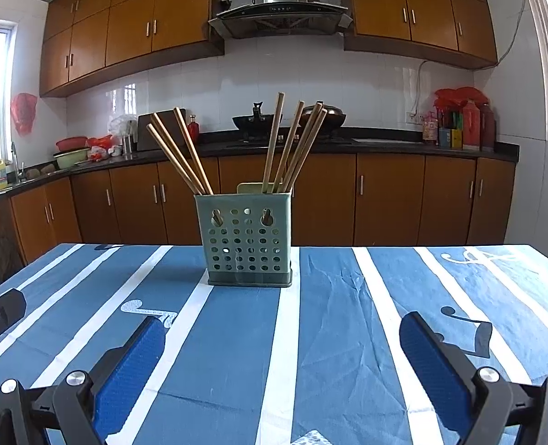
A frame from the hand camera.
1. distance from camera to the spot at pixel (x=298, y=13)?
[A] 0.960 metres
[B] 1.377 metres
B
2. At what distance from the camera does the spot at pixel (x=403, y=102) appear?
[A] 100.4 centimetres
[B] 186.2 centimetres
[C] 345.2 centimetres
B
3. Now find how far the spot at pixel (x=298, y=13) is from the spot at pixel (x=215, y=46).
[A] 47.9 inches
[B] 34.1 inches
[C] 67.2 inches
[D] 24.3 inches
D
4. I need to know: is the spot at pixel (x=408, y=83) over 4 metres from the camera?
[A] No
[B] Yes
A
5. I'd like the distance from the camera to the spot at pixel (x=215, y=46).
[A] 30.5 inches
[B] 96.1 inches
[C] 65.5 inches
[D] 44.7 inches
C
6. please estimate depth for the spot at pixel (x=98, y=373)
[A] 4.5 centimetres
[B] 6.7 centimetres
B
